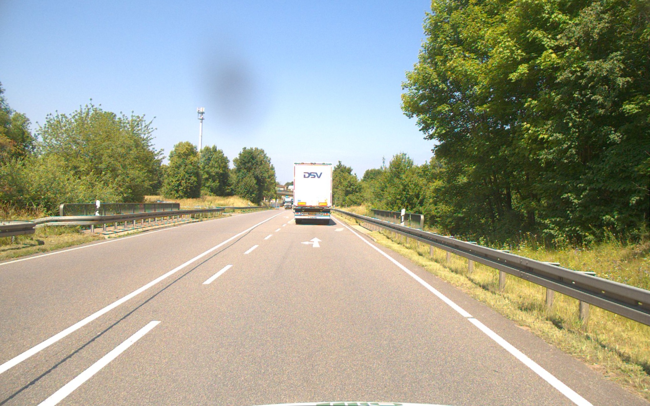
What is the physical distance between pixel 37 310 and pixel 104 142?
38592 mm

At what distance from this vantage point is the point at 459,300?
865 centimetres

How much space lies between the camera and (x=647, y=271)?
414 inches

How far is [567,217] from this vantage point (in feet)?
52.4

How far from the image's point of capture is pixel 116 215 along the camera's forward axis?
86.2 ft

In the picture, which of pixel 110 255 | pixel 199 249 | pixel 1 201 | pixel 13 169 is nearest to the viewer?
pixel 110 255

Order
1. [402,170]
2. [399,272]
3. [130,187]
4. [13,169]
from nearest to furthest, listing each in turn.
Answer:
[399,272] < [13,169] < [130,187] < [402,170]

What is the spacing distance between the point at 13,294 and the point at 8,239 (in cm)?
756

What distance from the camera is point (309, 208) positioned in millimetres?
39110

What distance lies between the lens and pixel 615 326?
26.0 ft

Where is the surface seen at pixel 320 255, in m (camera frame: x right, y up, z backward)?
(-0.29, -1.49, -15.27)

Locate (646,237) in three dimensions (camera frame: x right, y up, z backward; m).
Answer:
(7.61, -0.87, -13.15)

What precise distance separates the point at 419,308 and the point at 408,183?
36918mm

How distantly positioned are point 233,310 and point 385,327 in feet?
7.38

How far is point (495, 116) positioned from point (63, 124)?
1434 inches

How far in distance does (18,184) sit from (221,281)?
646 inches

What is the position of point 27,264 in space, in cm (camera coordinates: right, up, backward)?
(-686, -141, -1239)

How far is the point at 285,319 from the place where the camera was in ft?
23.0

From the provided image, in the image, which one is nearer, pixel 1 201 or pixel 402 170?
pixel 1 201

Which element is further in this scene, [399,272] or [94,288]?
[399,272]

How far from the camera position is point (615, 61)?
1336 cm

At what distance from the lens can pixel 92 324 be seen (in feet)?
21.6
